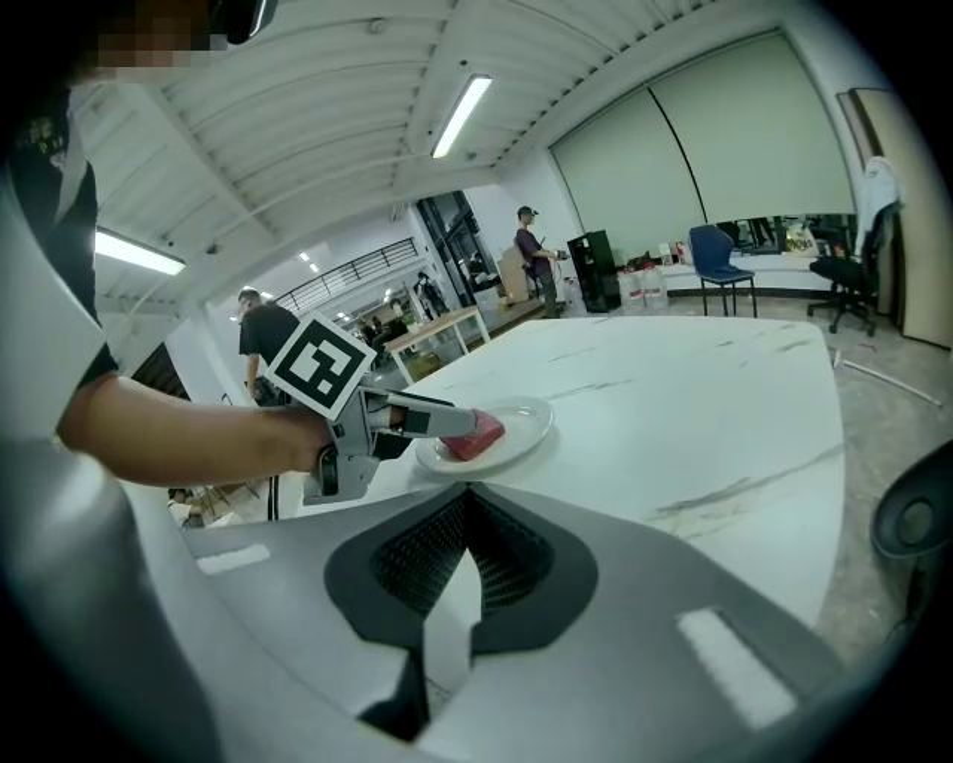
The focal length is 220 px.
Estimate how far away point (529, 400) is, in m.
0.29
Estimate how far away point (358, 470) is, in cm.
18.0
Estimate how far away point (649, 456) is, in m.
0.15
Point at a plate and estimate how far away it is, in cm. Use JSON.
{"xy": [532, 423], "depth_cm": 25.2}
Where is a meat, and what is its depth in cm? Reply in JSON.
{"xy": [478, 437], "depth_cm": 23.9}
